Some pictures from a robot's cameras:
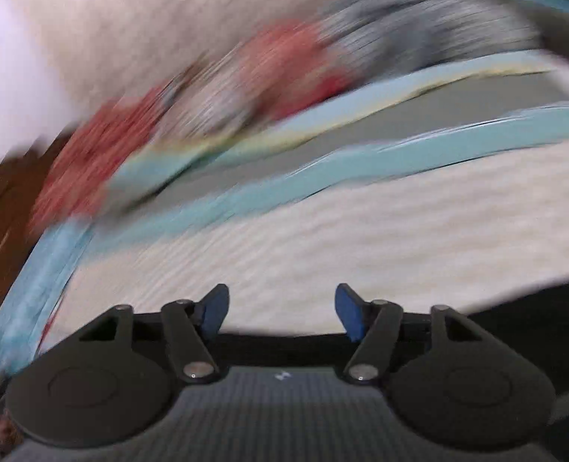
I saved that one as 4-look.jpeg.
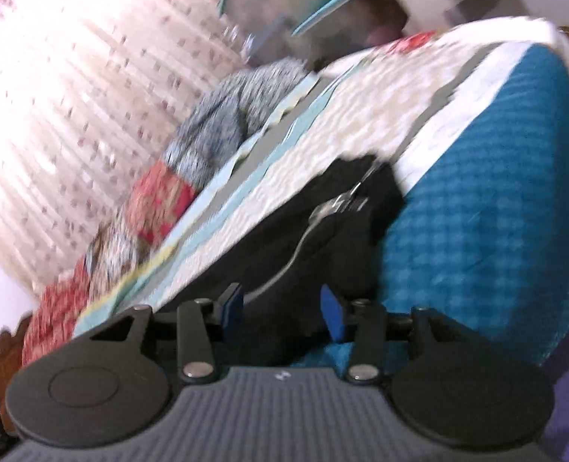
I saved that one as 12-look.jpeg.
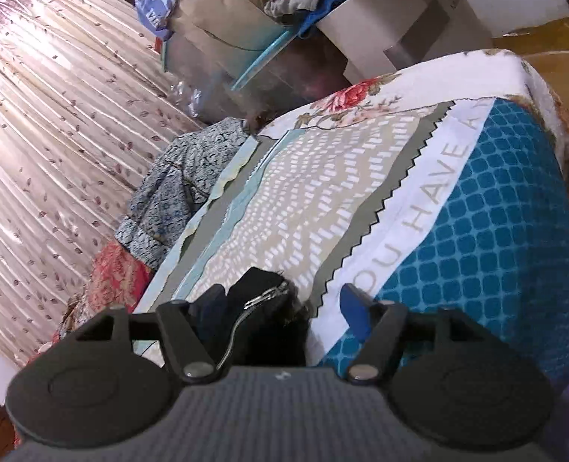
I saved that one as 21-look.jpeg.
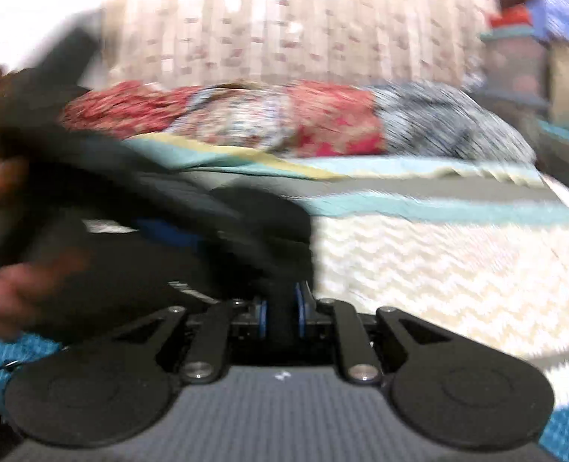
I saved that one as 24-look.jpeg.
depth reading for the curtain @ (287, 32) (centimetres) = 102.2
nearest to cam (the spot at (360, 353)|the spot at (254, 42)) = spot at (360, 353)
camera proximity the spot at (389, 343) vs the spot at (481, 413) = spot at (481, 413)
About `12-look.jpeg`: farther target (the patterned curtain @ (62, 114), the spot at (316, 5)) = patterned curtain @ (62, 114)
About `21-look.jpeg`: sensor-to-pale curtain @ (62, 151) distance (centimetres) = 100.6
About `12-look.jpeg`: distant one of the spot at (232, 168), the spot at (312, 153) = spot at (232, 168)
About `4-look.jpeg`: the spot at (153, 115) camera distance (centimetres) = 89.3
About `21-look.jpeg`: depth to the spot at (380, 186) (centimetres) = 17.5
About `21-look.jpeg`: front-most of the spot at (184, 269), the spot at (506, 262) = spot at (506, 262)
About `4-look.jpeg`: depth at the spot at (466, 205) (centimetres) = 23.5
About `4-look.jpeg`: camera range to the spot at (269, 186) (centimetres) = 44.7
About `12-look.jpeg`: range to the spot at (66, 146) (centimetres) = 106.0
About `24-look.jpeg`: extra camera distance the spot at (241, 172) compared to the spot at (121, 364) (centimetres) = 51.8
